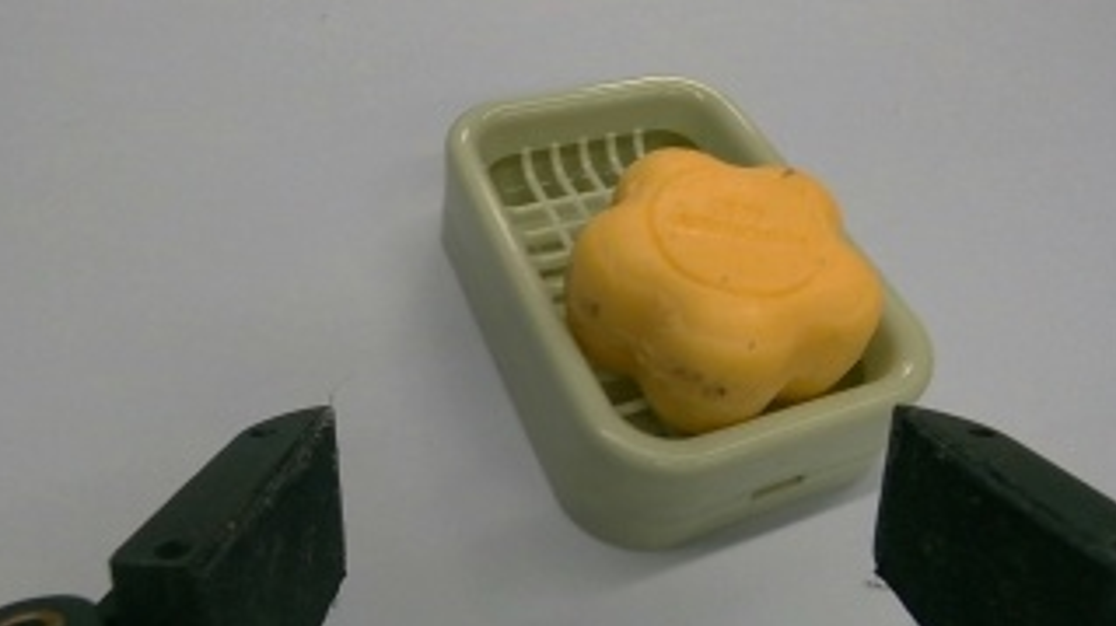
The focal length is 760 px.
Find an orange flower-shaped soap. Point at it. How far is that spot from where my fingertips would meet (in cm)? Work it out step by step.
Where the fingertips would meet: pixel (596, 460), depth ≈ 11.4 cm
Orange flower-shaped soap: pixel (722, 288), depth ≈ 14.5 cm
Ahead = object depth - fingertip depth = 14.5 - 11.4 = 3.1 cm
Right of the fingertips ≈ 2.7 cm
Down from the fingertips ≈ -3.1 cm
Straight-line distance = sqrt(ahead^2 + right^2 + down^2) = sqrt(3.1^2 + 2.7^2 + (-3.1)^2) = 5.1 cm
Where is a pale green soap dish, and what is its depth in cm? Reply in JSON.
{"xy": [666, 498], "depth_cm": 15.5}
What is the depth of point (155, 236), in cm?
21.2
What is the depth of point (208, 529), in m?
0.07
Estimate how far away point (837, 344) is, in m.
0.15
